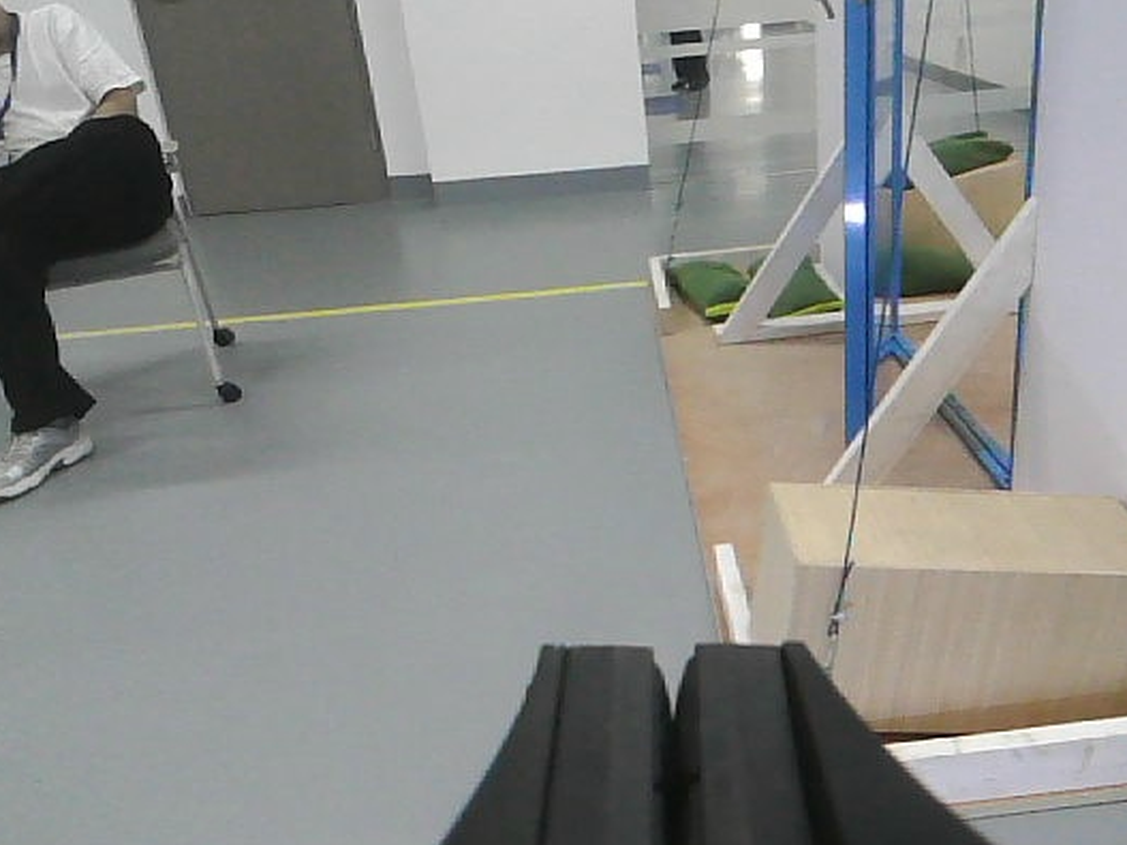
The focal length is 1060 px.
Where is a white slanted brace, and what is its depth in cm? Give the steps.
Position in the image: (1001, 281)
Edges: (866, 466), (1034, 234)
Size in the image = √((1034 − 866)² + (466 − 234)²) = 286 px
True size ≈ 46.8 cm
Depth = focal length × true size ÷ size in the image = 1060 × 46.8 ÷ 286 = 173.5 cm
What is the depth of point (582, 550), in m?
1.99
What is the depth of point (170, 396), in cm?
291.1
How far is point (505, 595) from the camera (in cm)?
186.3
